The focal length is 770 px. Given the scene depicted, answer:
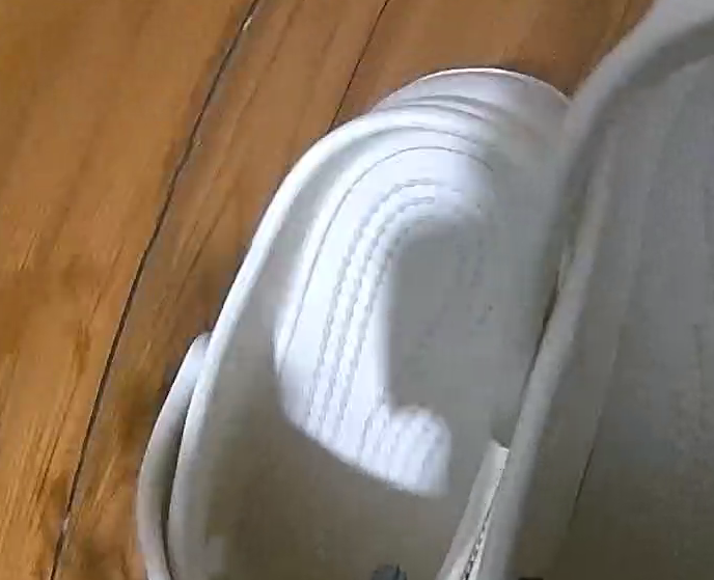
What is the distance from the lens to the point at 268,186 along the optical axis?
37.0cm

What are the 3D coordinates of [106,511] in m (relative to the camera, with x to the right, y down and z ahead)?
(-0.133, 0.110, 0.376)

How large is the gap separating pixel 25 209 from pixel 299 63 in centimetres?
18.8

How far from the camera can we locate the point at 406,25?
35.9cm

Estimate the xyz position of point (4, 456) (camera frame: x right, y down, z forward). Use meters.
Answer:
(-0.209, 0.089, 0.410)

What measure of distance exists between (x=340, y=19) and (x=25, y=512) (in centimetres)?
31.5

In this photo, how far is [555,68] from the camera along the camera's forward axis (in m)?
0.328

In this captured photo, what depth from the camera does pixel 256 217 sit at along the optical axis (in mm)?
369

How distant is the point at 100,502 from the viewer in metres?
0.378

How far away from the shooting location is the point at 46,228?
424 millimetres

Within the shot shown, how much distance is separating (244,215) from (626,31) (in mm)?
198

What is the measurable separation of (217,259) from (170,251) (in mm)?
29

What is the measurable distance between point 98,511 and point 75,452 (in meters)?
0.034

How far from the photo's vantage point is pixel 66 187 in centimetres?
42.3

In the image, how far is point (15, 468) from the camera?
406 millimetres

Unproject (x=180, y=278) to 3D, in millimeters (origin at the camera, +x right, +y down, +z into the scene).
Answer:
(-89, -7, 380)

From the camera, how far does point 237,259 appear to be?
14.53 inches

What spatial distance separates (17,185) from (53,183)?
0.033 m
